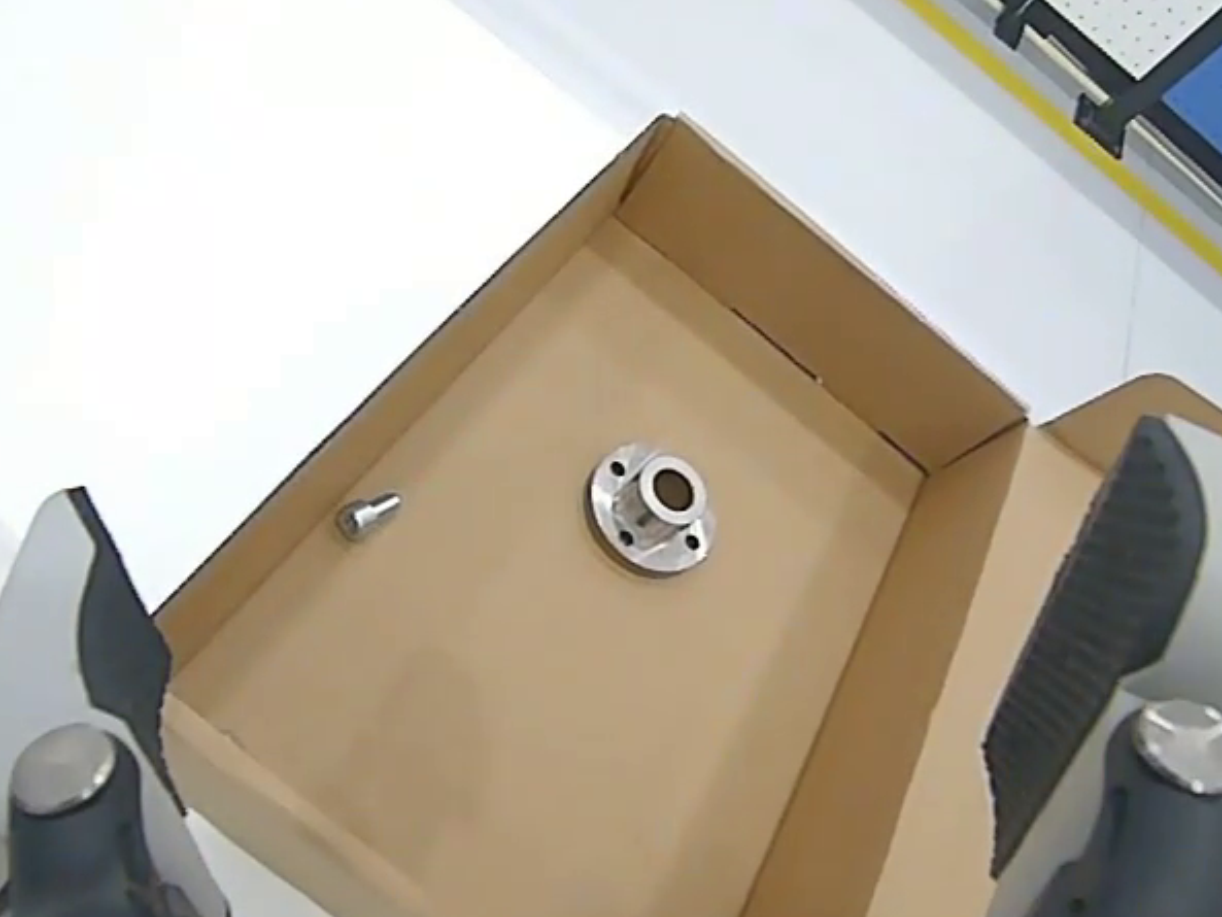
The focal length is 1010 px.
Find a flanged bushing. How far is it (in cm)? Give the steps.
Location: (648, 497)
Opposite edges: (650, 450), (650, 578)
Apparent size = 578 - 450 = 128 px
True size ≈ 4.7 cm
Depth = focal length · true size / apparent size = 1010 · 4.7 / 128 = 37.1 cm
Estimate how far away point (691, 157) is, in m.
0.420
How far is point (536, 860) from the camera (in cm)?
31.3
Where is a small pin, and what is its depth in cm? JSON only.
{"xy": [365, 514], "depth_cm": 33.5}
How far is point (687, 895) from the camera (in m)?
0.326
